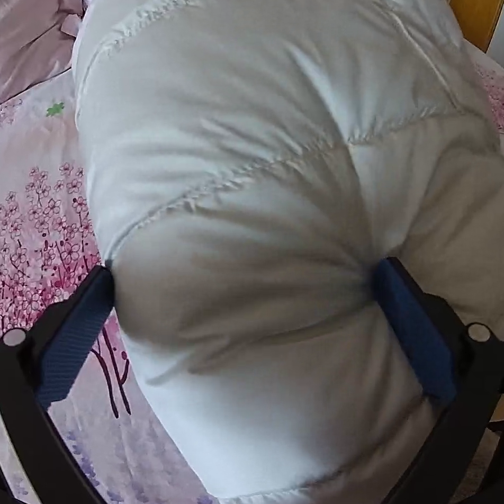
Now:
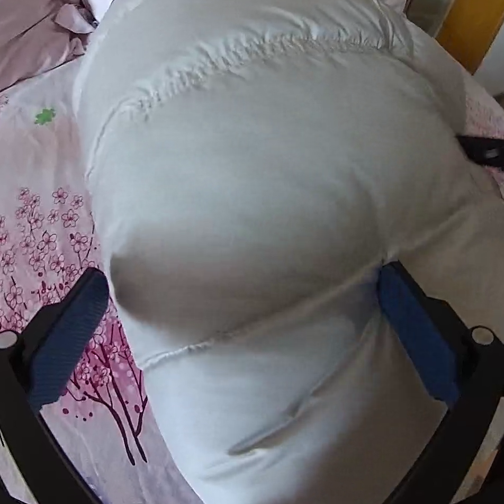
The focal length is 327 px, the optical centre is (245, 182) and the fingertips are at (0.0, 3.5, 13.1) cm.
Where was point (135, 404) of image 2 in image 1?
[123, 351]
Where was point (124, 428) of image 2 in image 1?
[110, 376]
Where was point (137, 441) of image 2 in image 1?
[122, 390]
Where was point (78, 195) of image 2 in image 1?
[82, 166]
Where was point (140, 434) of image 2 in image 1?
[125, 383]
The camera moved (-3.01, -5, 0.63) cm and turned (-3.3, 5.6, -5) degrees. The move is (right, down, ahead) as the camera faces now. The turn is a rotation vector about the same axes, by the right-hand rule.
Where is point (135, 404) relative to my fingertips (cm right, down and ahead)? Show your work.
Match in image 1: (123, 351)
Lens distortion: too large to triangulate
Depth by eye ≈ 15.2 cm
Right of the camera ≈ -6.5 cm
Down from the camera ≈ 13.2 cm
Offset = (right, down, depth) - fingertips = (-6.5, 13.2, 15.2) - (0.0, 3.5, 13.1) = (-6.5, 9.7, 2.1) cm
If I closed now, would that point be between the fingertips? no
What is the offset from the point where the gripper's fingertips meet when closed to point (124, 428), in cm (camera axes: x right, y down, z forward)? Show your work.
Match in image 1: (110, 376)
Lens distortion: too large to triangulate
Depth by eye ≈ 14.0 cm
Right of the camera ≈ -7.1 cm
Down from the camera ≈ 14.3 cm
Offset = (right, down, depth) - fingertips = (-7.1, 14.3, 14.0) - (0.0, 3.5, 13.1) = (-7.1, 10.8, 0.9) cm
If I closed now, would that point be between the fingertips? no
